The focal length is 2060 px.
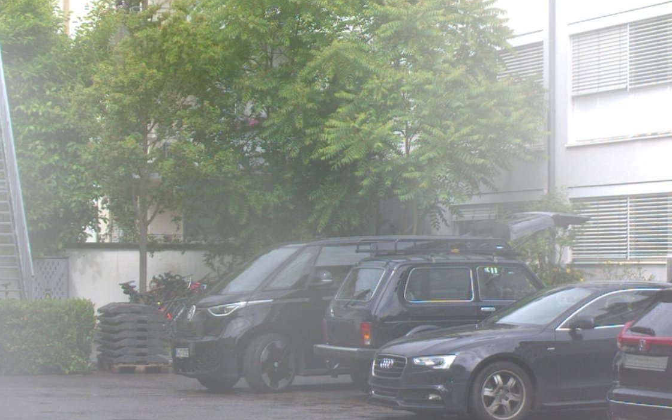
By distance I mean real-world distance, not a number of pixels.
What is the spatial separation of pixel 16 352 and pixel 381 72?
11.4 metres

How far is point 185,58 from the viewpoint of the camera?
121ft

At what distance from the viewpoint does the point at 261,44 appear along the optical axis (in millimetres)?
38213

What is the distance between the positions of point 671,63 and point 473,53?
4061 mm

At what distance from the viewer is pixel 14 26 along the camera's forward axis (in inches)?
1619

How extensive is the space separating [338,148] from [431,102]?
6.17 feet

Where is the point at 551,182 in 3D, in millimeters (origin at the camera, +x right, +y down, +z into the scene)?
(4202, -535, 40176)

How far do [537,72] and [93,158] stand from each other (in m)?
9.23

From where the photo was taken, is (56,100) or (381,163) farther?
(56,100)

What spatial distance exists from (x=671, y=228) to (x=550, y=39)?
5.84 meters

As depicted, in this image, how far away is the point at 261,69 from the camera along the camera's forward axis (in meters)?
38.4

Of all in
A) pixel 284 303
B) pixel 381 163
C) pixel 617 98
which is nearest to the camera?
pixel 284 303

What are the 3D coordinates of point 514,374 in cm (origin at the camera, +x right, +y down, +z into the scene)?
(170, 155, 1956)

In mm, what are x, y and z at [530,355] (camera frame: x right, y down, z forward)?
(1852, 1376, 19581)

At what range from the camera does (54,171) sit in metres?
40.5

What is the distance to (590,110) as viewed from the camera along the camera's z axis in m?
38.9

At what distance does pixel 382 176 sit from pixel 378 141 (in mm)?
2252

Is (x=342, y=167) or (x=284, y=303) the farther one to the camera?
(x=342, y=167)

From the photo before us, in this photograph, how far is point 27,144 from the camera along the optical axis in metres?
36.5

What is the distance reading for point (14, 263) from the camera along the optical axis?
41.3 m

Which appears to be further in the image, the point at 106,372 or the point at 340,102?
the point at 340,102

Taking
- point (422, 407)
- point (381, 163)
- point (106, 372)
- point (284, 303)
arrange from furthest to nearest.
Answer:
point (381, 163) > point (106, 372) > point (284, 303) > point (422, 407)

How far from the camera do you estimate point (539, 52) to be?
1612 inches
